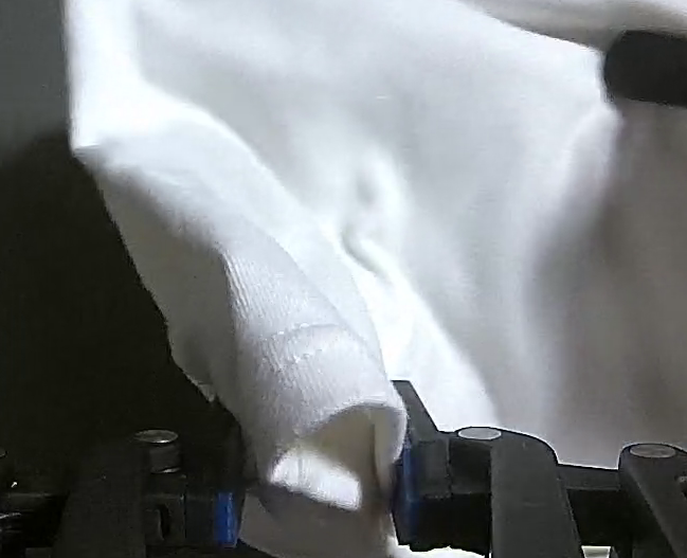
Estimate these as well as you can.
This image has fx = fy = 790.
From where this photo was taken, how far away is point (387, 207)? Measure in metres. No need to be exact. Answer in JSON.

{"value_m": 0.20}

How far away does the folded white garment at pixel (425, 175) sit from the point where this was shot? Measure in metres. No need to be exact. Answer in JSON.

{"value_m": 0.20}

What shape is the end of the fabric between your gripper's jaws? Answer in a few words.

An open, rounded tube

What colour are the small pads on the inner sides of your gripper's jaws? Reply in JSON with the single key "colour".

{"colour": "blue"}

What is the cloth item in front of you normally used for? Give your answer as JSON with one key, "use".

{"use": "being worn as clothing"}

